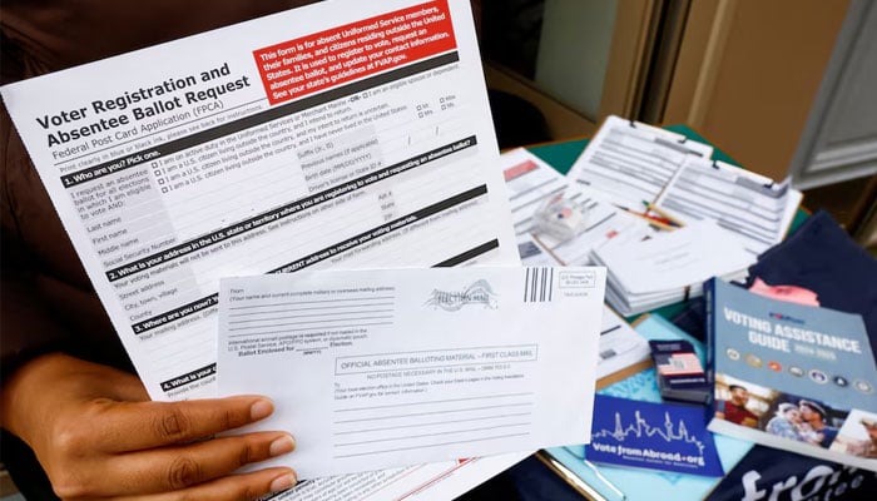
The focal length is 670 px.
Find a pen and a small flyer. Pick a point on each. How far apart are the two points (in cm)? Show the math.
Pen: at (649, 219), depth ≈ 106.2 cm
Small flyer: at (652, 437), depth ≈ 76.9 cm
Gap in the image plane ≈ 27.8 cm
Depth gap = 106.2 - 76.9 = 29.3 cm
Total distance = sqrt(gap in the image plane^2 + depth gap^2) = sqrt(27.8^2 + 29.3^2) = 40.4 cm
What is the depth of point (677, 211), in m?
1.08
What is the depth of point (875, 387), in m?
0.79
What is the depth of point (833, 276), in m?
0.95
